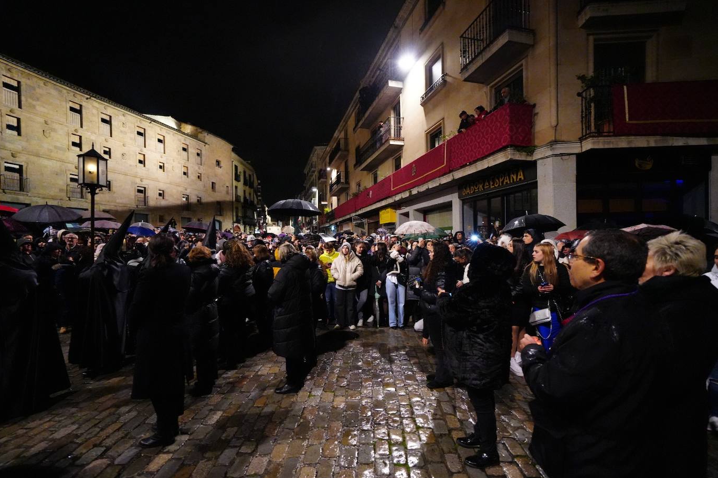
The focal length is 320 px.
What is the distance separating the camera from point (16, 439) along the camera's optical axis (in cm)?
335

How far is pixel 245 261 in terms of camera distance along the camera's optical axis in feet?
17.5

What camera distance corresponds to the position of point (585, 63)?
9372 millimetres

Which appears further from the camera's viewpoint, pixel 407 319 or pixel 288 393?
pixel 407 319

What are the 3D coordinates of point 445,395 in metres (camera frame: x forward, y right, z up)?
(4.20, 1.12, -2.02)

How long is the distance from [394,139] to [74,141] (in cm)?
2521

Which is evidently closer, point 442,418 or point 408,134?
point 442,418

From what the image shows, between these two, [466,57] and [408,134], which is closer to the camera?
[466,57]

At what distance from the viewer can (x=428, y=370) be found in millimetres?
5008

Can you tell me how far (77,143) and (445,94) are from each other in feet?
93.1

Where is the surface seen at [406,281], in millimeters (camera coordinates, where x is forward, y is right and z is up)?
(7434, 1091, -972)

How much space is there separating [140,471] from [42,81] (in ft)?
104

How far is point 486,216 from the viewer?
12678 mm

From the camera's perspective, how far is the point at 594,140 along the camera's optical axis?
883 cm

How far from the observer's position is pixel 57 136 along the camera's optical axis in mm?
24192

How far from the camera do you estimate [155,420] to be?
12.2 ft

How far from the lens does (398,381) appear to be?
4.64 metres

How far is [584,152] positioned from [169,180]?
3759 centimetres

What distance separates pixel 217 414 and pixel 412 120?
1762 centimetres

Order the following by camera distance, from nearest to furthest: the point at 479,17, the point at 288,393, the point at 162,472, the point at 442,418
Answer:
the point at 162,472 < the point at 442,418 < the point at 288,393 < the point at 479,17

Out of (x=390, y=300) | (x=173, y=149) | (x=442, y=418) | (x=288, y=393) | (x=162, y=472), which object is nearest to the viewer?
(x=162, y=472)

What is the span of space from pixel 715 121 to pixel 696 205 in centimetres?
226

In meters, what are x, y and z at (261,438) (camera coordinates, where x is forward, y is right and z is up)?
(3.32, -0.99, -2.04)
